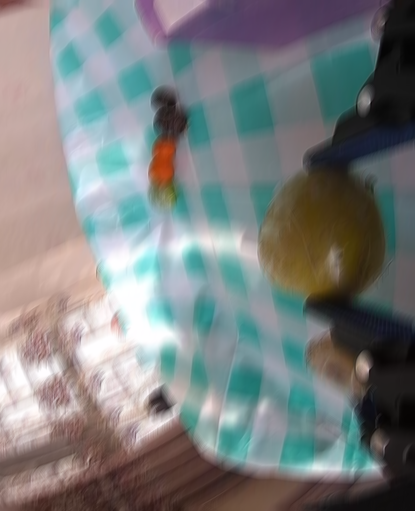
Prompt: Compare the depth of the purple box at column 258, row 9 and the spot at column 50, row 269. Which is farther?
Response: Of the two, the purple box at column 258, row 9 and the spot at column 50, row 269, the farther is the spot at column 50, row 269.

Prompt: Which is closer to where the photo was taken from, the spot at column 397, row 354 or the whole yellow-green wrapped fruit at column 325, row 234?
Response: Of the two, the spot at column 397, row 354 and the whole yellow-green wrapped fruit at column 325, row 234, the one nearest the camera is the spot at column 397, row 354.

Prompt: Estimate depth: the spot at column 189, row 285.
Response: The estimated depth of the spot at column 189, row 285 from the camera is 55.2 cm.

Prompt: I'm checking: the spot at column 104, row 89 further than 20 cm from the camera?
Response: Yes

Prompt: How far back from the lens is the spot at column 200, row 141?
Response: The camera's distance to the spot at column 200, row 141 comes out to 35.4 cm.

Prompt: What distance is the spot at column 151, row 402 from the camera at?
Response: Relative to the camera, the spot at column 151, row 402 sits at a depth of 63.7 cm.

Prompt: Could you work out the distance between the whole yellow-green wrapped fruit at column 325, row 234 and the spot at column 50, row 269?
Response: The whole yellow-green wrapped fruit at column 325, row 234 and the spot at column 50, row 269 are 110.0 cm apart.

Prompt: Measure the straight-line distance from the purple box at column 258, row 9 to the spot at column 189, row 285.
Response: The distance of the purple box at column 258, row 9 from the spot at column 189, row 285 is about 49.1 cm.

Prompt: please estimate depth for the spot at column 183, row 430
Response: The camera depth at the spot at column 183, row 430 is 87.0 cm.

